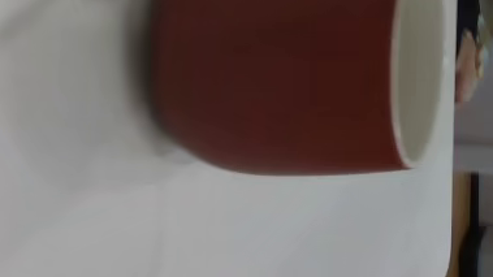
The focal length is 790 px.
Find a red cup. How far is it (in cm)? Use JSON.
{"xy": [298, 29], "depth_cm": 25.0}
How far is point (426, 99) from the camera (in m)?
0.288
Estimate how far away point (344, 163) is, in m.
0.262
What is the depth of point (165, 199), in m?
0.293
